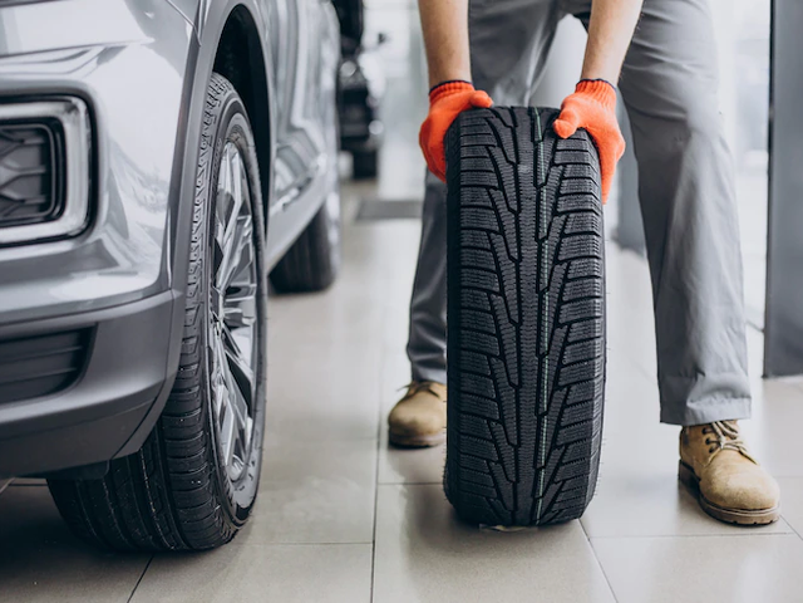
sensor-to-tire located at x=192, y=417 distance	1.99 m.
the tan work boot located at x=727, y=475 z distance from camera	2.37 m.
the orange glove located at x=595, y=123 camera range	2.19 m.
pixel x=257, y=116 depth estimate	2.50 m.
